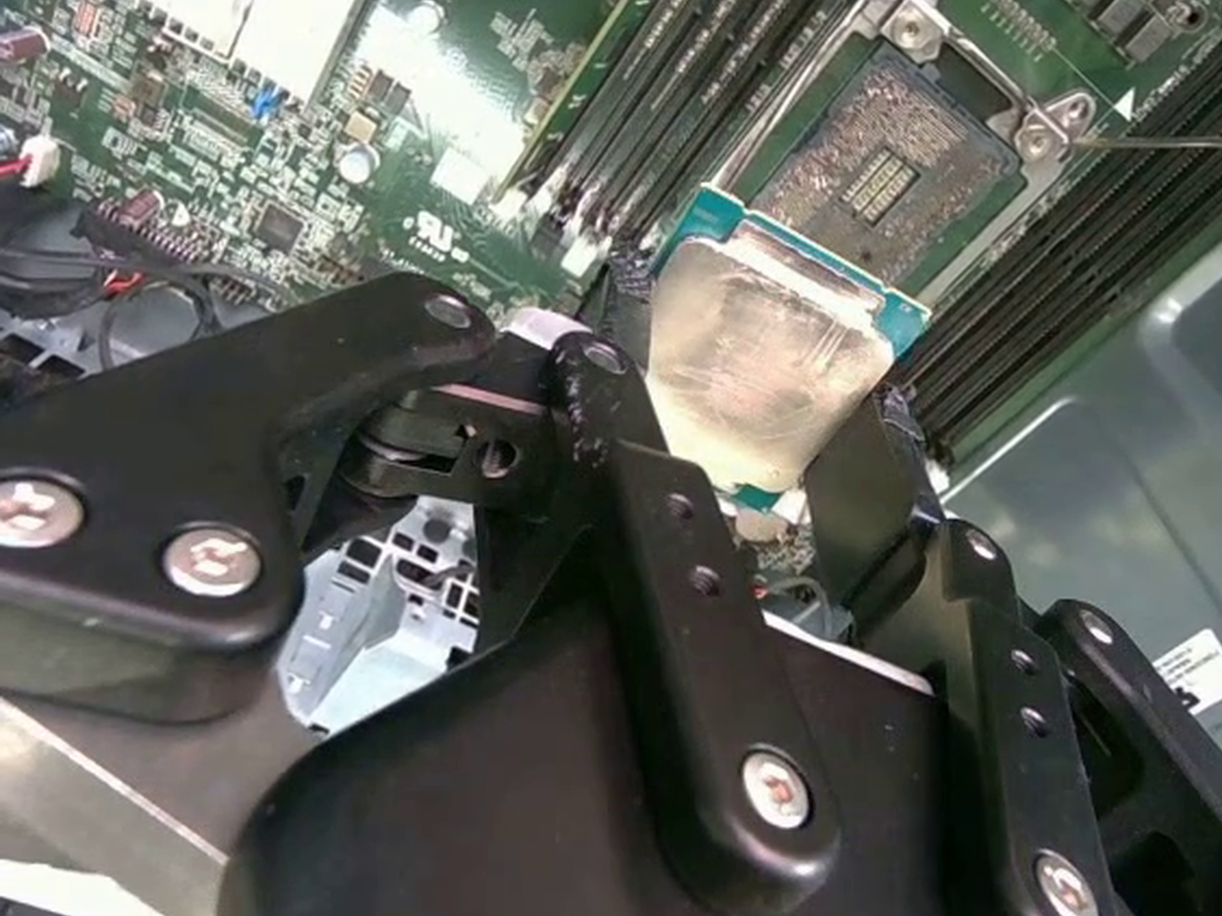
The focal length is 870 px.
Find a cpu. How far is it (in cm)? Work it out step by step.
Position in the image: (767, 363)
Opposite edges: (651, 296), (850, 412)
Size in pixels = √((850 - 651)² + (412 - 296)²) = 230 px
Actual size ≈ 4.0 cm
Depth = focal length · actual size / size in pixels = 870 · 4.0 / 230 = 15.1 cm
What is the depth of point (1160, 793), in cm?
9.4
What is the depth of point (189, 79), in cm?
22.6
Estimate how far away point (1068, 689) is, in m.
0.107
